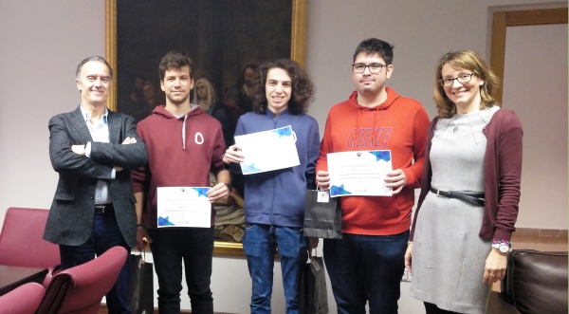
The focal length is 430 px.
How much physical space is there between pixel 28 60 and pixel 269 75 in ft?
7.65

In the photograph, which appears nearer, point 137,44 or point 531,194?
point 137,44

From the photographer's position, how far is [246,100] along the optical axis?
3133 mm

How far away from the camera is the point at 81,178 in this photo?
2088mm

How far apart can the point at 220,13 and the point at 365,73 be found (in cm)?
155

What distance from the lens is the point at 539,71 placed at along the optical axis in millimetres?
6715

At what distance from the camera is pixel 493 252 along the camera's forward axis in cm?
154

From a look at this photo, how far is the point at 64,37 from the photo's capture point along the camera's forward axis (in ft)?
11.2

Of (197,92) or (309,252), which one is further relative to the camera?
(197,92)

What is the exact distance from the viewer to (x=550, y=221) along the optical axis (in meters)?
6.65

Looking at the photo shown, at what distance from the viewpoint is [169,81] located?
7.47 ft

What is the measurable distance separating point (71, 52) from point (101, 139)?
1642 millimetres

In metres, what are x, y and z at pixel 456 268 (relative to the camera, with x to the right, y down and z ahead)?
(0.65, 0.42, 1.63)

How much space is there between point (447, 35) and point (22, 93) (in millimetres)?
3257

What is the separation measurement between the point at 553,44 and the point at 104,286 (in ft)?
23.8

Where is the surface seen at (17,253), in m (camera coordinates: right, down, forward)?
(-1.60, 0.58, 2.59)

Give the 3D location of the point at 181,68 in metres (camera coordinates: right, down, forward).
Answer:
(-0.54, -0.46, 2.26)

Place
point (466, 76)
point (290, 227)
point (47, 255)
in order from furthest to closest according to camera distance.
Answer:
point (47, 255) → point (290, 227) → point (466, 76)

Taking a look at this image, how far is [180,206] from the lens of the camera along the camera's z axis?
2188 mm

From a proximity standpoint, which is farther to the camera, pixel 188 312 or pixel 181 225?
pixel 188 312

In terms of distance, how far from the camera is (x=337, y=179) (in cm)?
203

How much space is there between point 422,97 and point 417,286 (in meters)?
1.58

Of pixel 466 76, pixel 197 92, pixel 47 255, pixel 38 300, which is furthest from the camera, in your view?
pixel 197 92
